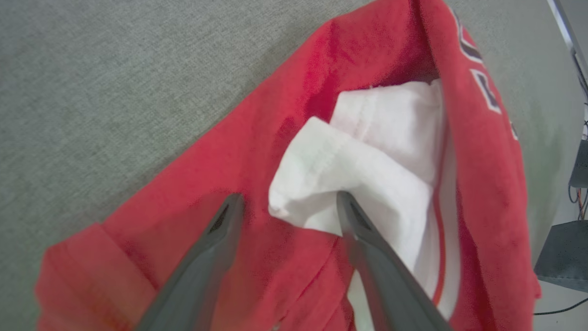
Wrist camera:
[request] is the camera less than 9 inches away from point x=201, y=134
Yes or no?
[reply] Yes
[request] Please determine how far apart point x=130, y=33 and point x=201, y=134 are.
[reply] Approx. 2.6 inches
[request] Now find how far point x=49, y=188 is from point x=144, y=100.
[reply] Approx. 2.3 inches
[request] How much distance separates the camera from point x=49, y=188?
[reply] Approx. 4.1 inches
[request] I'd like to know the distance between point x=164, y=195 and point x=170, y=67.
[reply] Approx. 2.8 inches
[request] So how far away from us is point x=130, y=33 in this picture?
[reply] Approx. 4.8 inches
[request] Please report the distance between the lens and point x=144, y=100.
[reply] Approx. 4.8 inches
